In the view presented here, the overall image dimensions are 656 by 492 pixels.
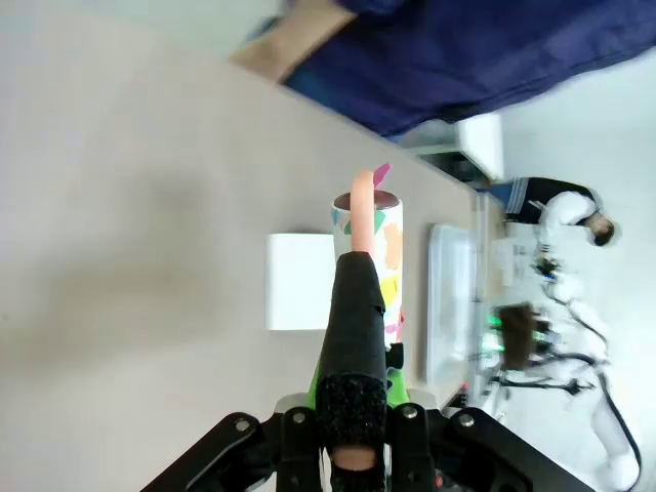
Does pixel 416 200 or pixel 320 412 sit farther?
pixel 416 200

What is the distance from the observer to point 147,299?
0.900 feet

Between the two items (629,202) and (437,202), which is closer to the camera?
(437,202)

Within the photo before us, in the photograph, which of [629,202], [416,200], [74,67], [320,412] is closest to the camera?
[320,412]

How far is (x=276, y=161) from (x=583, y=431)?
13.179ft

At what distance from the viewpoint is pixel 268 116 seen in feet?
1.252

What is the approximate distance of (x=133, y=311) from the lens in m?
0.264

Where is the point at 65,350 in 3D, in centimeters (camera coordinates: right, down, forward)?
(-18.9, 7.1, 21.4)

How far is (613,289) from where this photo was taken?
284.8cm

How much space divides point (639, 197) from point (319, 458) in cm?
401.2

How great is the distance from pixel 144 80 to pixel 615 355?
407.6cm

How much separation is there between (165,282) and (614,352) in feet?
13.089

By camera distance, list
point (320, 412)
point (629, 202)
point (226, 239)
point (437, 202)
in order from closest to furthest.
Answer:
point (320, 412) → point (226, 239) → point (437, 202) → point (629, 202)

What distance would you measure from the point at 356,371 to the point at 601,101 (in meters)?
3.785

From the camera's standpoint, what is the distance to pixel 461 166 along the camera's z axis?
3.445 metres

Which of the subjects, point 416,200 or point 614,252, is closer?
point 416,200

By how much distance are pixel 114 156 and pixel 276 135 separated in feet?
0.623

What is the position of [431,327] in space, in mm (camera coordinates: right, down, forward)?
(222, 163, 768)

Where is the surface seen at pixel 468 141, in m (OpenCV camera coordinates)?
(0.463, -0.360, 1.127)

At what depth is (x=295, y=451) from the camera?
0.275 ft

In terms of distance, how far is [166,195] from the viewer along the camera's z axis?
287 millimetres

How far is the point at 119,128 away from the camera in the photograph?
247 mm

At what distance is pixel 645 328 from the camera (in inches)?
102.30
